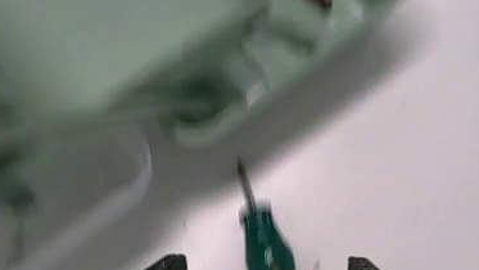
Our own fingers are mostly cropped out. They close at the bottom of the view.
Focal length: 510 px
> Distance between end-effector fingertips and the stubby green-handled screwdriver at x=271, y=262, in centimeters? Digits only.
20.6
